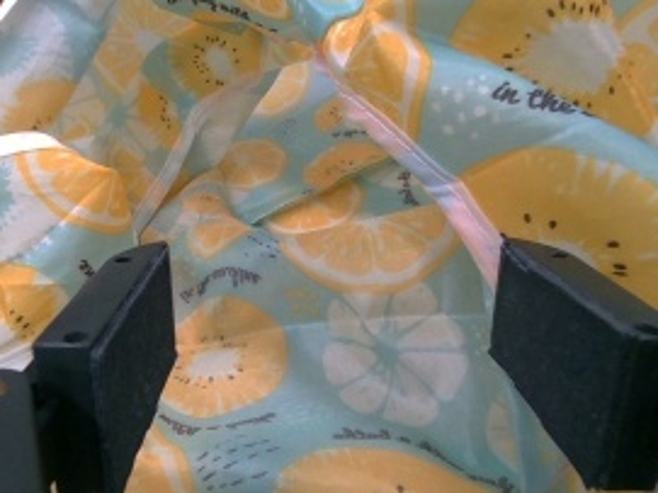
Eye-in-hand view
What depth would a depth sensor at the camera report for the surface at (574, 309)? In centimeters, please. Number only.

7.9

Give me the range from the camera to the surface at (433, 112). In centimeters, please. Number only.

11.4

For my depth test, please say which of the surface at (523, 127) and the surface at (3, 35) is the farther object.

surface at (3, 35)

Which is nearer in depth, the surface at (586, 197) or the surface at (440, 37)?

surface at (586, 197)

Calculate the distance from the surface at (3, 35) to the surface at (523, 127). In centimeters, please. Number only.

15.9

